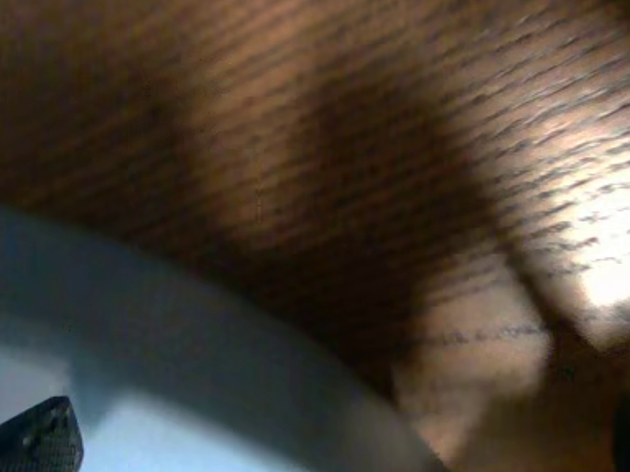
- Please report the distance between the lens and point (496, 86). Measure in inches. Round it.
- 3 inches.
- which is deeper point (583, 107) or point (41, 364)
- Point (41, 364).
- So how far away from us is point (307, 267) in this picture? Measure in inches. Round it.
- 3 inches.
- Find the depth of point (31, 38). Measure in inches. Round it.
- 3 inches.
- Does point (171, 154) fall at a range of less than 1 inch from the camera?
- Nope.
- How far is point (465, 281) from where the picture was taken? Measure in inches. Round it.
- 3 inches.
- Point (307, 267) is how far from point (31, 38)? Measure in inches. Round it.
- 2 inches.
